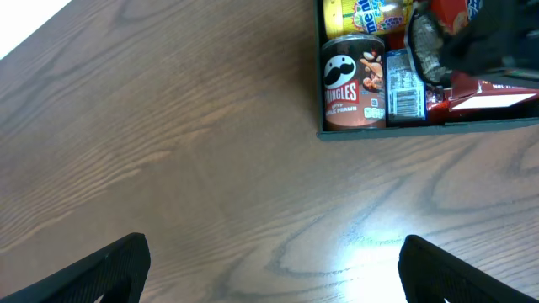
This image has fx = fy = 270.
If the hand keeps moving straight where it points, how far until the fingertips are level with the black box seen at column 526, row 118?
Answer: 14.5 cm ahead.
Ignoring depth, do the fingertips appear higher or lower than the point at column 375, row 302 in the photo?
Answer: In the photo, the fingertips appear higher than the point at column 375, row 302.
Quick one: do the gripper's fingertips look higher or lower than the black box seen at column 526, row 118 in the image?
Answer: The gripper's fingertips are lower in the image.
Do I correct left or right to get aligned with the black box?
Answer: Right, as far as I can tell.
